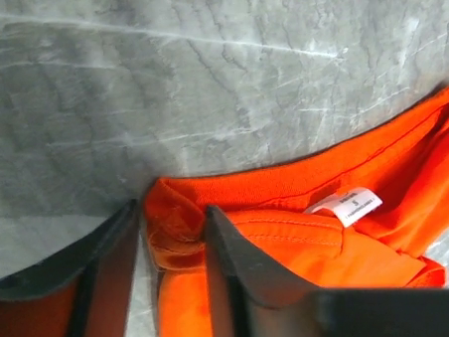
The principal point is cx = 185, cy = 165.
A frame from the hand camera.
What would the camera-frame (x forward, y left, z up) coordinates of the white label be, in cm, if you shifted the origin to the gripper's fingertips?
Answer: (3.2, -8.4, -0.1)
